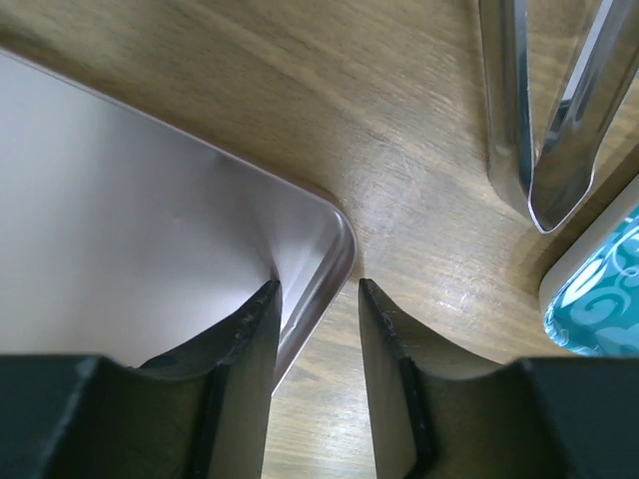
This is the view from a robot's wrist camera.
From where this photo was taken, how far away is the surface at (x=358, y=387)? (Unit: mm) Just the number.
187
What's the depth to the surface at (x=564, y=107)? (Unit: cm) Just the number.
13.0
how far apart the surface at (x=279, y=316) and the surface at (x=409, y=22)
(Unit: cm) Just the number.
10.2
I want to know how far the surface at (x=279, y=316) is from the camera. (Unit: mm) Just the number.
138
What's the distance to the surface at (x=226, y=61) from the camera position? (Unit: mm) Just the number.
111
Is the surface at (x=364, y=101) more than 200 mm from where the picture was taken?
no
